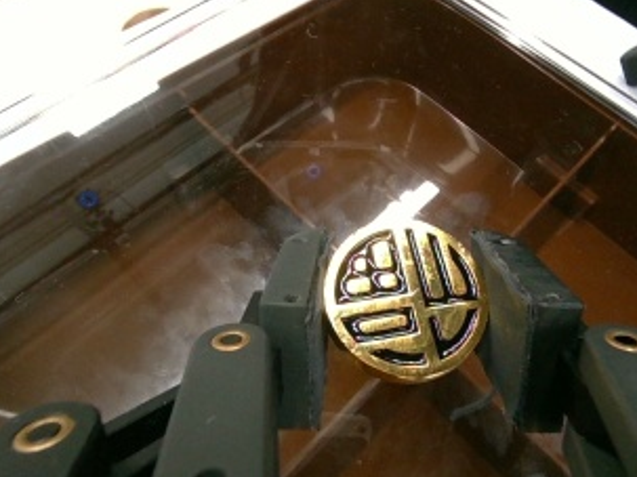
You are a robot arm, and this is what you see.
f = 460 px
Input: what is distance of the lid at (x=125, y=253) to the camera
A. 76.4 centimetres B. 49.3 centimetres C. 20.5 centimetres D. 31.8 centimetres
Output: C
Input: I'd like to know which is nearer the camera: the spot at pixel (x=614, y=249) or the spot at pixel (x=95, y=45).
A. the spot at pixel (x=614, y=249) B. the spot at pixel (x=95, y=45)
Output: A
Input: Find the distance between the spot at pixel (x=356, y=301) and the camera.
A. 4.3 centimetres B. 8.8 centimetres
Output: B
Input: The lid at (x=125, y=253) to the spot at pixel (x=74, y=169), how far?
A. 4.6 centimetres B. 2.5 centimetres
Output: A
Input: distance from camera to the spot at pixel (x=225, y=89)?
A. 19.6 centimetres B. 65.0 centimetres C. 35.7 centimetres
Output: A
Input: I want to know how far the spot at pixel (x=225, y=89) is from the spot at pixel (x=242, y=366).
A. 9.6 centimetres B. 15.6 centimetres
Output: B
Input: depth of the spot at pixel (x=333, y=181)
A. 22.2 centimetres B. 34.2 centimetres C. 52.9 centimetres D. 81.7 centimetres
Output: A
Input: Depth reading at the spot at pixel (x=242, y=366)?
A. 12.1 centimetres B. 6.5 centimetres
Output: B
